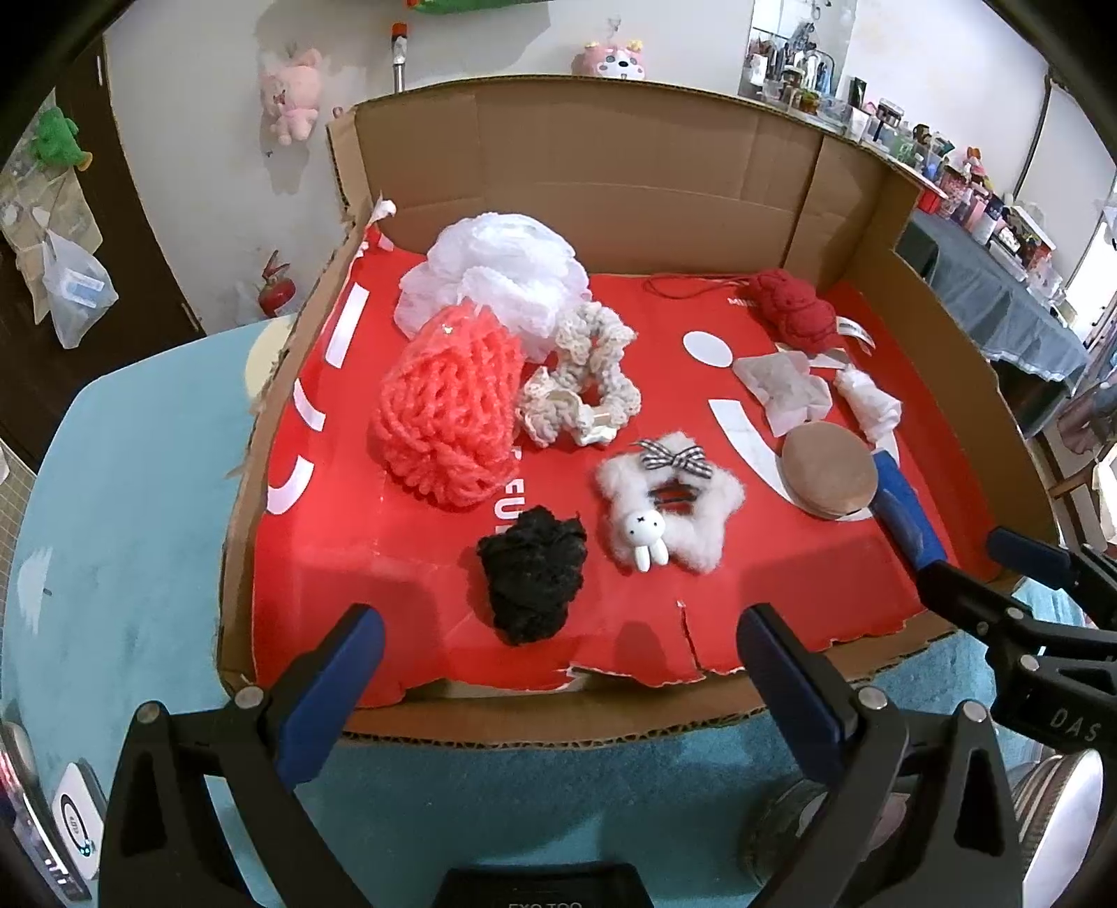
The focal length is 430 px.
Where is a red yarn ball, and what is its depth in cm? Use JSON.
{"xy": [444, 420], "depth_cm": 14.3}
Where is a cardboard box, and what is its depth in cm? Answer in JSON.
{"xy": [711, 181], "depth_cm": 20.3}
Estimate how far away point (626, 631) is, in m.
0.15
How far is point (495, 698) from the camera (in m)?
0.13
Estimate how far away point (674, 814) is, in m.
0.12
